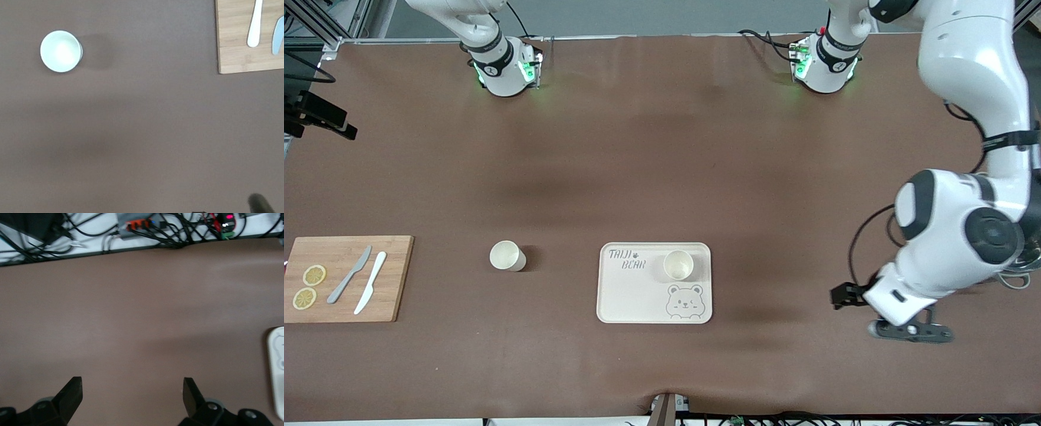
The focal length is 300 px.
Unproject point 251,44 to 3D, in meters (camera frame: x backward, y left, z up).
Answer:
(-0.617, -0.221, 0.125)

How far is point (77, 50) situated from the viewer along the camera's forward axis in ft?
1.807

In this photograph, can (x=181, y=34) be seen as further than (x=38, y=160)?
No

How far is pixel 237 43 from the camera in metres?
0.618

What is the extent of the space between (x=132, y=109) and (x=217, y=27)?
244mm

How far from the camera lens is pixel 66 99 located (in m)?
0.648

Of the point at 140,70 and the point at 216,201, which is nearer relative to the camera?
the point at 140,70

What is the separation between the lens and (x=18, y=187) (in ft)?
2.241

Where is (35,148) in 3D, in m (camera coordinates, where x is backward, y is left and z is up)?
(-0.666, 0.244, -0.096)

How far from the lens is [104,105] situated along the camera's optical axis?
2.135 feet

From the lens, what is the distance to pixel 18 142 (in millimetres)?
663

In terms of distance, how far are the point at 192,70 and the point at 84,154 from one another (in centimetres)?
30.2

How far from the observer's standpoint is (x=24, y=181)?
2.233ft

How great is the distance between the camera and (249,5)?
604mm

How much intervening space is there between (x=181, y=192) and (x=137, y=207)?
0.359ft

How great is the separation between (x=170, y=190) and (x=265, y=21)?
1.356 ft

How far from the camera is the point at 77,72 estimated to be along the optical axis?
0.637m

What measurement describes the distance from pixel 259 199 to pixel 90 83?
539 mm

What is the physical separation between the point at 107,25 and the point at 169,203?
1.394 ft

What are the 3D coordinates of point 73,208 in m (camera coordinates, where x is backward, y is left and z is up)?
(-0.694, 0.162, -0.242)
